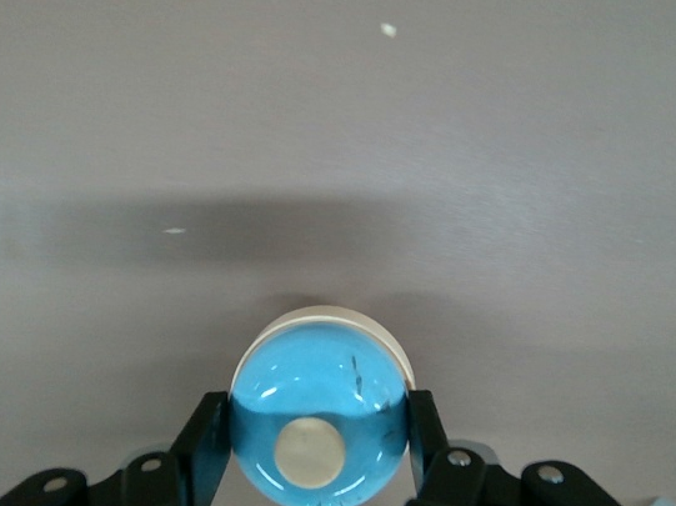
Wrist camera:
Input: In three-dimensional space, how far apart are pixel (517, 219) and pixel (35, 74)?
Output: Roughly 220 millimetres
Input: Can you tell how far pixel (517, 219) is from the camera?
Output: Roughly 205 millimetres
Input: distance camera pixel (422, 190)
Output: Roughly 206 millimetres
Input: In this picture, how far from the camera is pixel (178, 68)?
Output: Roughly 208 millimetres
